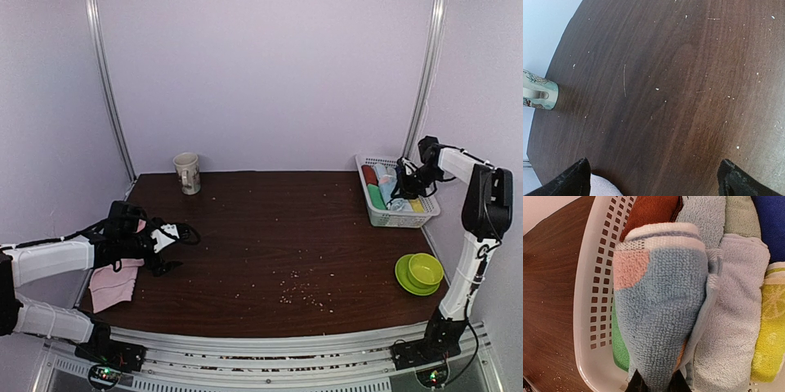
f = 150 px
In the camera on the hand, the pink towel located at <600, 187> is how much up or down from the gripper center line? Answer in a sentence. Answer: In the gripper's frame, the pink towel located at <600, 187> sits relative to its pointing line, up or down, at 125 millimeters down.
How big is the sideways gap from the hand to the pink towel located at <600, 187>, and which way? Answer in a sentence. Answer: Relative to the jaws, the side-to-side position of the pink towel located at <600, 187> is 80 millimeters left.
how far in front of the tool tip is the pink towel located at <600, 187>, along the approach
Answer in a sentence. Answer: In the gripper's forward direction, the gap from the tips to the pink towel located at <600, 187> measures 50 millimeters.
